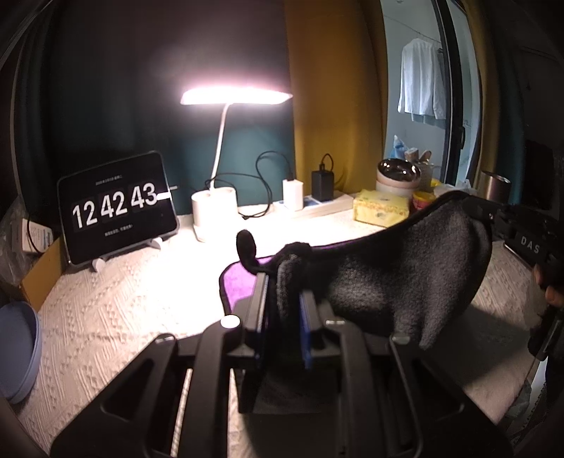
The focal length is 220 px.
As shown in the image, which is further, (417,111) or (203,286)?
(417,111)

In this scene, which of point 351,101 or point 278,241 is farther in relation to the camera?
point 351,101

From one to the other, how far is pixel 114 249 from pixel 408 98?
2.201 m

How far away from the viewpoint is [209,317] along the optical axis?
0.753 feet

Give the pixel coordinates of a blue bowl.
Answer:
[18,349]

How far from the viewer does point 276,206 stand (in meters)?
0.484

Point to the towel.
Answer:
(388, 275)

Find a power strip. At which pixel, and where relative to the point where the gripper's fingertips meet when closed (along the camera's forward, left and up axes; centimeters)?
(317,204), offset (34.3, -8.4, 8.6)

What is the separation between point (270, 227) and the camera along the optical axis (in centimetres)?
43.2

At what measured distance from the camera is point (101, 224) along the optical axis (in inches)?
11.96

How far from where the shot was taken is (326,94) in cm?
43.1

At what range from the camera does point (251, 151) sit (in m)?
0.442

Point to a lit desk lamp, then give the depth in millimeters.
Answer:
(215, 208), 410 millimeters

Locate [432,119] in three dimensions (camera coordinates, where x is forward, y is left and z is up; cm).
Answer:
(135.3, -132.7, 93.9)

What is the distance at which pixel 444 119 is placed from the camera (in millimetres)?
1207

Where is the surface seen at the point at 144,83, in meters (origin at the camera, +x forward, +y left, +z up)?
(0.303, 0.279, 0.297)

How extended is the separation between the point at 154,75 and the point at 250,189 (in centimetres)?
34.3

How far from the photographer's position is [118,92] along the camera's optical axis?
0.931ft

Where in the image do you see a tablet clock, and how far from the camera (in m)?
(116, 208), 0.326 m

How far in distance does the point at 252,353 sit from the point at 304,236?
0.337 m

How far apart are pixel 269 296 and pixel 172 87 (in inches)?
17.45
